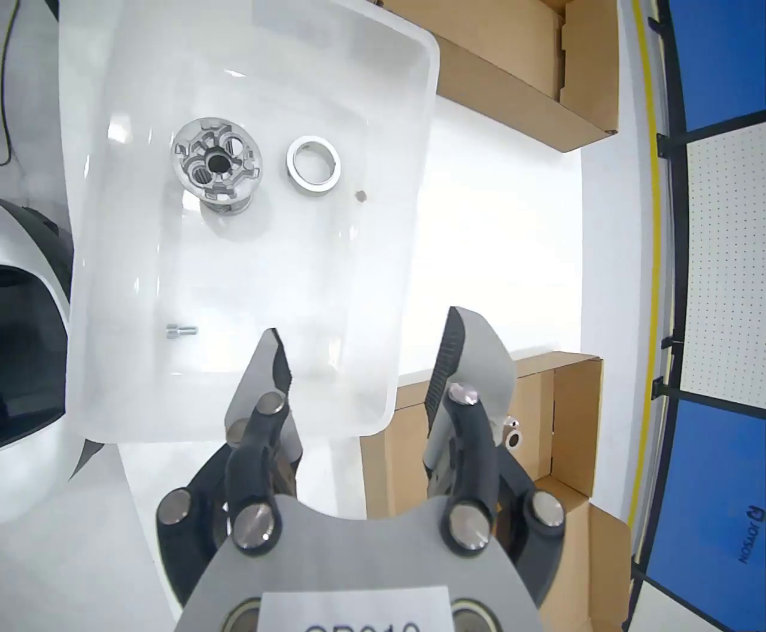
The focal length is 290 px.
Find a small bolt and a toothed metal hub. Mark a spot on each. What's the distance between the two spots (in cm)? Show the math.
Small bolt: pixel (181, 328), depth ≈ 23.8 cm
Toothed metal hub: pixel (216, 163), depth ≈ 18.8 cm
Difference across the image ≈ 12.6 cm
Depth difference = 23.8 − 18.8 = 5.0 cm
Distance = √(difference across the image² + depth difference²) = √(12.6² + 5.0²) = 13.6 cm
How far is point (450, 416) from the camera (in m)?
0.078
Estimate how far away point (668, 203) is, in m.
1.396
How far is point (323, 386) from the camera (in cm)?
28.8
